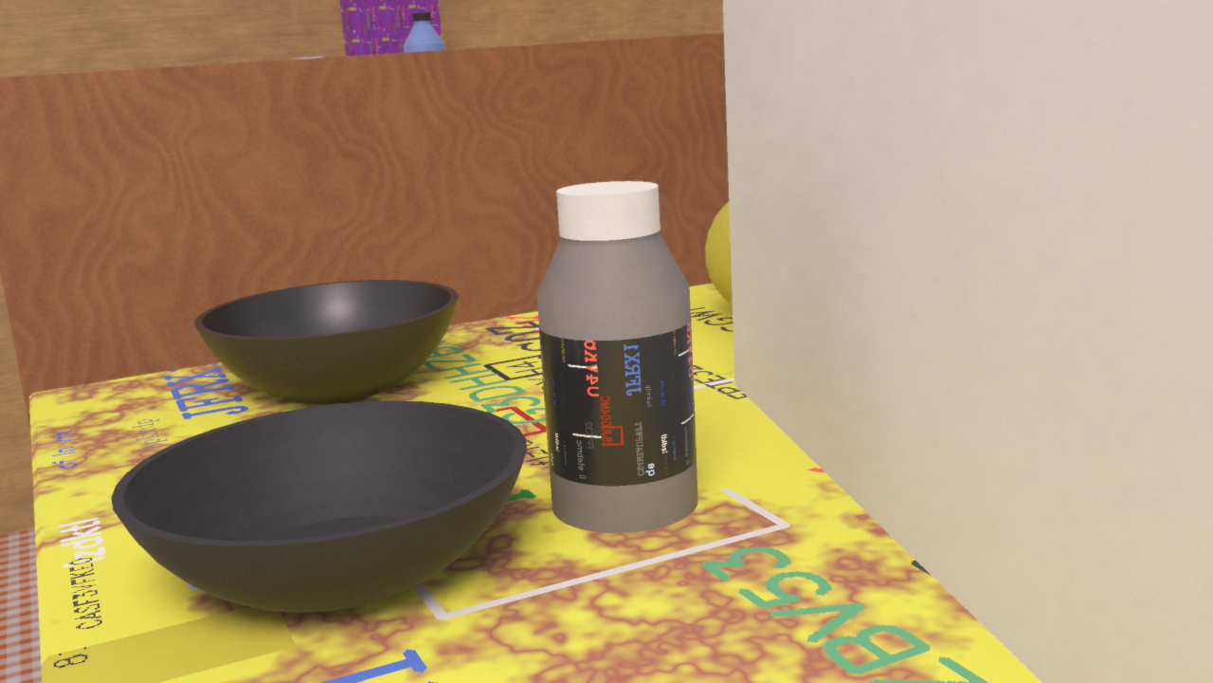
Check if the spot at (360, 315) is closer to camera than the spot at (1083, 92). (yes/no)
=> No
How much distance separates the camera from the bowl near (322, 496)?
=> 37.1 centimeters
How far is the bottle near (617, 364) from where the picture was taken?
=> 34.0 centimeters
In terms of depth, which comes first from the camera: the spot at (283, 317) or the spot at (461, 469)?
=> The spot at (461, 469)
the depth at the spot at (824, 568)?
=> 32.2 centimeters
What's the camera's distance to the spot at (752, 282)?
=> 45.2 centimeters
what depth is the spot at (306, 329) at
=> 55.7 centimeters
how far the bottle near (617, 364) from the bowl near (322, 496)
=> 10.5 centimeters
